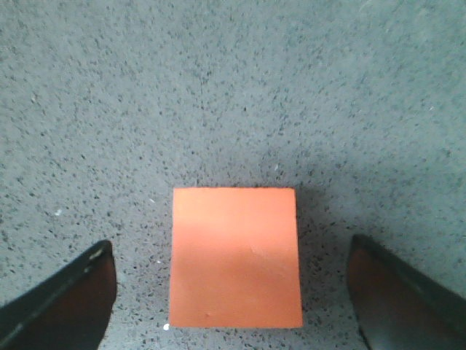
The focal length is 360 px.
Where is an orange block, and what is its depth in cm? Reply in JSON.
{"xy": [235, 276], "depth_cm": 16.2}
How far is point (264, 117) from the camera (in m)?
0.256
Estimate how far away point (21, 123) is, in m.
0.250
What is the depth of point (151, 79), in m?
0.264
